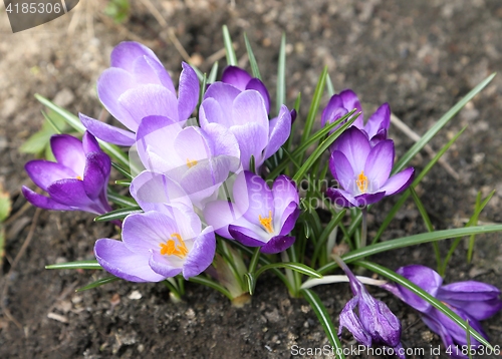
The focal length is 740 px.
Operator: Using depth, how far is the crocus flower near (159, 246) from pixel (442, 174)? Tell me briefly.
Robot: roughly 8.5 inches
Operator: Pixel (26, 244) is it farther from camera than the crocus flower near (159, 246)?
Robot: yes
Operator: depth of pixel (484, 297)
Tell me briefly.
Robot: About 14.7 inches.
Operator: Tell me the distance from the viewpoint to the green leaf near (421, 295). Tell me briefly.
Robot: Depth: 13.9 inches.
